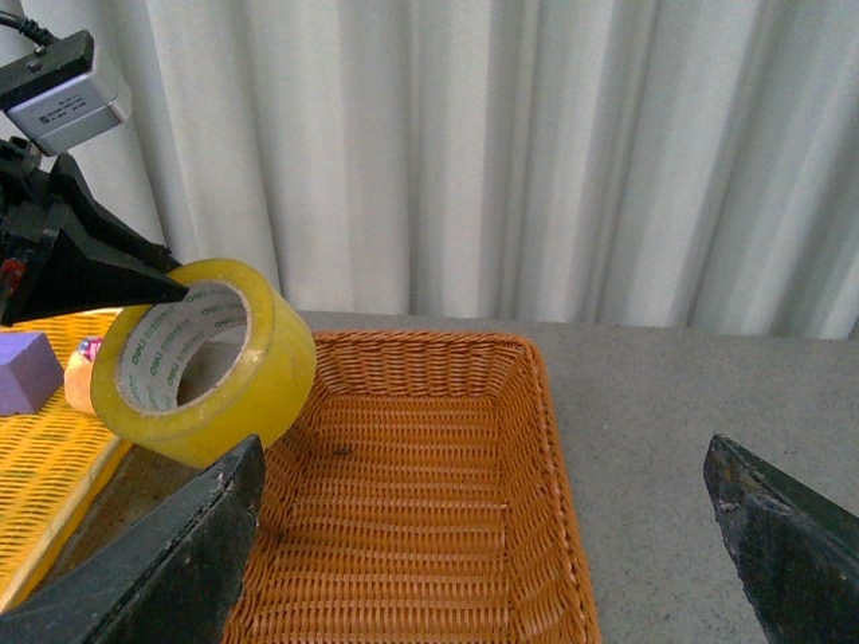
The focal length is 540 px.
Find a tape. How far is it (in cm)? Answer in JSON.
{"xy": [150, 348], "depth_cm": 31.4}
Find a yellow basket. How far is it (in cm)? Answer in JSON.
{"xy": [61, 455], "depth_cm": 47.4}
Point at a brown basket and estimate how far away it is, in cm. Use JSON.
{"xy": [419, 517], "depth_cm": 41.3}
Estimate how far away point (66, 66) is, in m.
0.232
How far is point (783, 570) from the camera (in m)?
0.079
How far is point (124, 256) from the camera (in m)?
0.288
